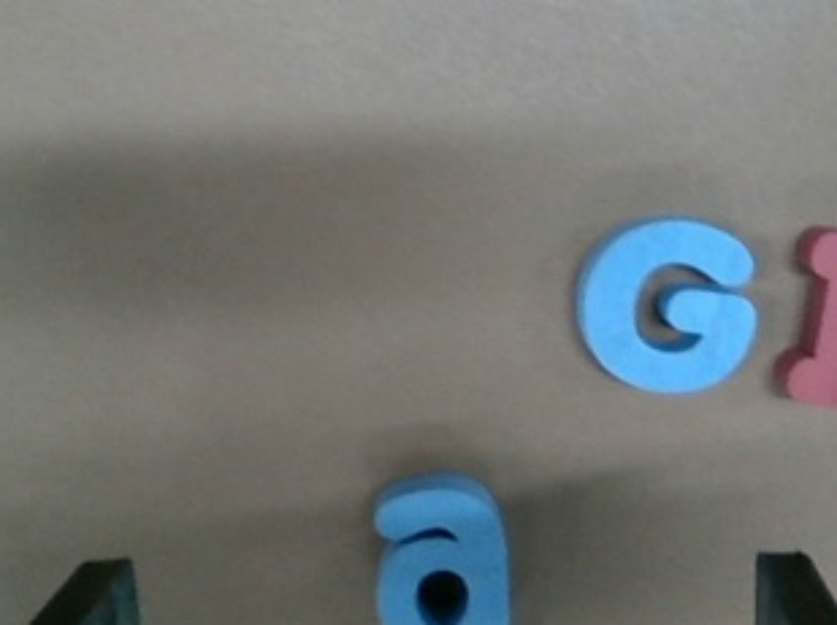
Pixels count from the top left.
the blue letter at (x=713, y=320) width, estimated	3.1 centimeters
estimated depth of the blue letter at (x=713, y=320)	18.5 centimeters
